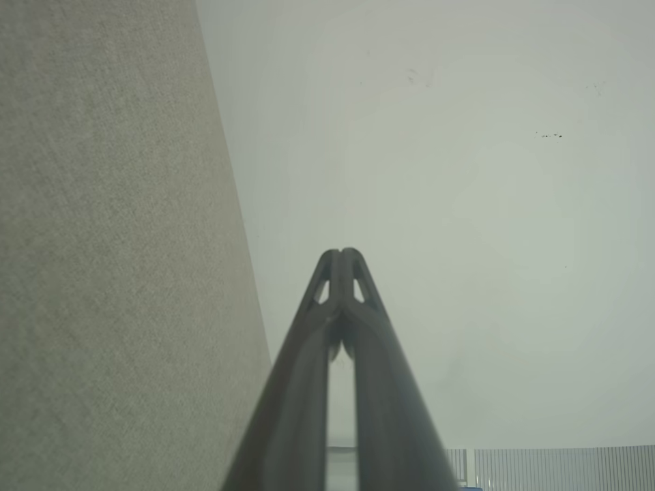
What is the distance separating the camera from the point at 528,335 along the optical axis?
0.821m

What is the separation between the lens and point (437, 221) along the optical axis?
65.6 cm

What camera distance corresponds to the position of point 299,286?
76.6cm

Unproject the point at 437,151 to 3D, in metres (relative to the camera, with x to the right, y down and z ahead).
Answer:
(0.193, -0.166, 0.574)

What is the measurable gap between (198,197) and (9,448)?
7.99 inches

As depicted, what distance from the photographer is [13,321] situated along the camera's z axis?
0.144m

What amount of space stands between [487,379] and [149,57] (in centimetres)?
97.1

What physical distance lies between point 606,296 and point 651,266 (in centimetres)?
11.4

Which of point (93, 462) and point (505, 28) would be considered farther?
point (505, 28)

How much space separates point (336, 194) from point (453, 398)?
675mm

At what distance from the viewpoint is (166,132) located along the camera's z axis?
0.250 metres

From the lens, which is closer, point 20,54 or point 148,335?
point 20,54

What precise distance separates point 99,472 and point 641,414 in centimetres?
126.8

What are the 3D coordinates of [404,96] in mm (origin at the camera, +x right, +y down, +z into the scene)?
(123, -241, 524)

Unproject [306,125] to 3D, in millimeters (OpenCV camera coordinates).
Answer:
(-37, -203, 560)

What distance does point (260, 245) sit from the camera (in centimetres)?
71.4

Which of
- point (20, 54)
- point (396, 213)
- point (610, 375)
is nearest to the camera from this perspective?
point (20, 54)

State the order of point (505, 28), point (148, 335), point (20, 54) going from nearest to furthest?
point (20, 54)
point (148, 335)
point (505, 28)

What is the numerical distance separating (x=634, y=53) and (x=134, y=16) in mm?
660

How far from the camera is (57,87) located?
0.160 metres

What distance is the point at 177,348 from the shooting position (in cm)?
26.9

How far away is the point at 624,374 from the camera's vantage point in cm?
81.0
